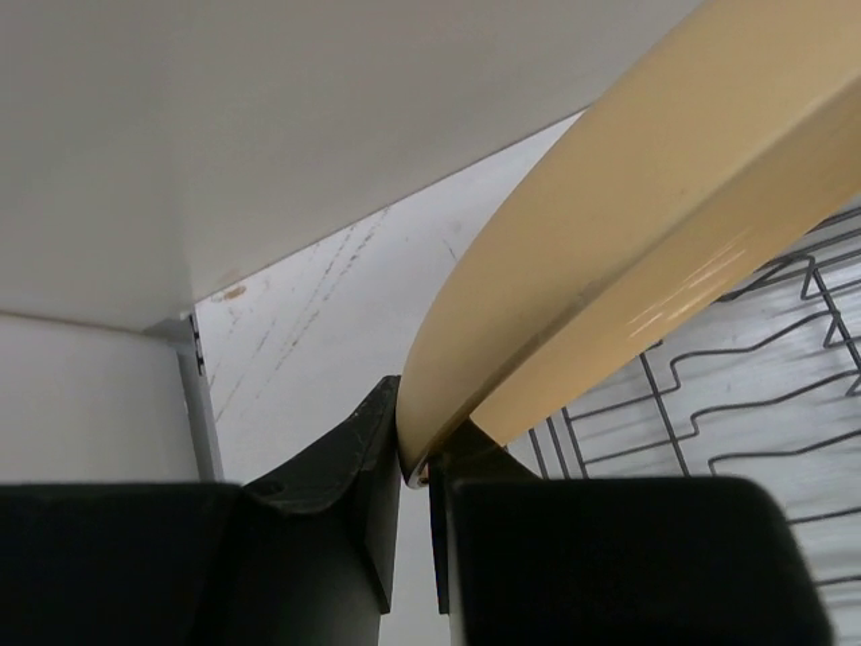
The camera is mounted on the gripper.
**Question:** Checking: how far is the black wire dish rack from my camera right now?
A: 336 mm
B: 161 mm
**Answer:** A

